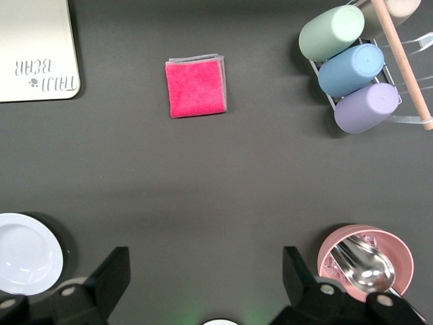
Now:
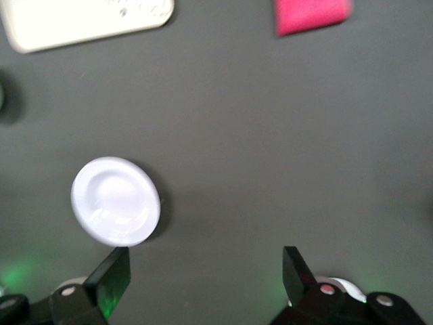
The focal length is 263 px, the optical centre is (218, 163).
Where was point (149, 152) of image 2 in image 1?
[55, 207]
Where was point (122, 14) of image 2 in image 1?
[31, 85]
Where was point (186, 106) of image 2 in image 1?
[91, 169]
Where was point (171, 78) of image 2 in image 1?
[78, 143]
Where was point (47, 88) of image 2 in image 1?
out of view
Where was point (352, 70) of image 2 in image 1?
[231, 151]
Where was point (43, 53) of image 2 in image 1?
out of view
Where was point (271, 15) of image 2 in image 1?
[166, 101]
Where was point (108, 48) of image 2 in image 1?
[17, 111]
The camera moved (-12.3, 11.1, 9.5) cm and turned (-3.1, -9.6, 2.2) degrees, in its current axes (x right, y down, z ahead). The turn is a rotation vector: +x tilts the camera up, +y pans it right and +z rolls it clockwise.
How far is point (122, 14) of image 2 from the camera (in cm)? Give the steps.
Match in image 1: (31, 85)
Lens distortion: small
Corrected for the turn = (31, 85) rotated by (3.1, 9.6, -2.2) degrees = (86, 84)
Disparity in y = 84 - 14 = 70 px
Pixels from centre = 84 - 163 = -79 px
Depth = (focal length * move down - pixels from centre * move ahead) / disparity = (263 * 11.1 - (-79) * 9.5) / 70 = (2919.3 - (-750.5)) / 70 = 3669.8 / 70 = 52.4 cm
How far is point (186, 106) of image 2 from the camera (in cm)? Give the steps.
Match in image 1: (91, 169)
Lens distortion: small
Corrected for the turn = (91, 169) rotated by (3.1, 9.6, -2.2) degrees = (142, 159)
Disparity in y = 159 - 106 = 53 px
Pixels from centre = 159 - 163 = -4 px
Depth = (focal length * move down - pixels from centre * move ahead) / disparity = (263 * 11.1 - (-4) * 9.5) / 53 = (2919.3 - (-38)) / 53 = 2957.3 / 53 = 55.8 cm
